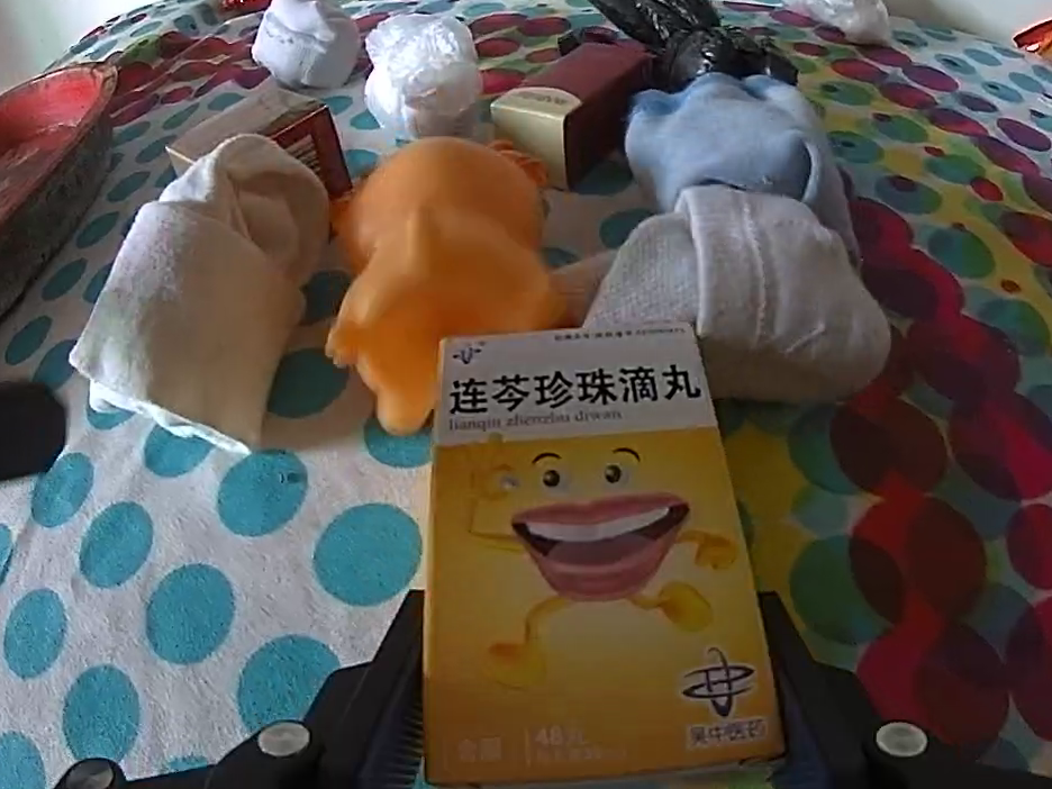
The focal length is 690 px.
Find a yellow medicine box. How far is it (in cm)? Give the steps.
Position in the image: (593, 543)
Edge pixels: (427, 576), (747, 553)
Apparent span = √((747 − 427)² + (576 − 553)²) = 321 px
True span ≈ 4.9 cm
Depth = focal length × true span ÷ apparent span = 690 × 4.9 ÷ 321 = 10.5 cm
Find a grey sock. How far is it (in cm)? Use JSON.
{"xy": [771, 284], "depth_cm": 13.2}
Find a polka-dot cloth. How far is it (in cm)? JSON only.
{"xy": [153, 614], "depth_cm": 13.3}
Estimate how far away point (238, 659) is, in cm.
12.7
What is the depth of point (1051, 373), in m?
0.164
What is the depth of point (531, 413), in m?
0.121
